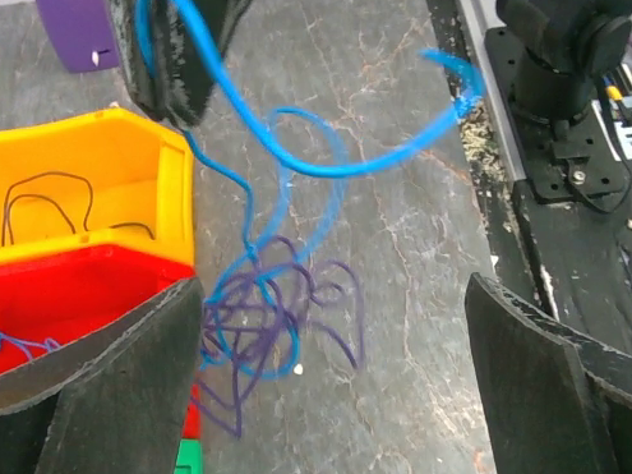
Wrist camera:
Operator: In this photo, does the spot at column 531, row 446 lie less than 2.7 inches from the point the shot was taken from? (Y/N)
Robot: N
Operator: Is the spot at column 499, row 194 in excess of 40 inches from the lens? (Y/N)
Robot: N
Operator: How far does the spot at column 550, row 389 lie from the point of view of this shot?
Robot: around 3.6 inches
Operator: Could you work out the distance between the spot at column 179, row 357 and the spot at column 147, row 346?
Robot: around 0.8 inches
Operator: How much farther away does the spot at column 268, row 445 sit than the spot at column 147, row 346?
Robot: around 10.2 inches
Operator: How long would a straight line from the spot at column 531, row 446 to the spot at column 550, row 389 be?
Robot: around 0.6 inches
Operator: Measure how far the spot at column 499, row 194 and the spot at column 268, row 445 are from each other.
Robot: around 10.6 inches
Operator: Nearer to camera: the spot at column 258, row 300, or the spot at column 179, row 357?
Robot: the spot at column 179, row 357
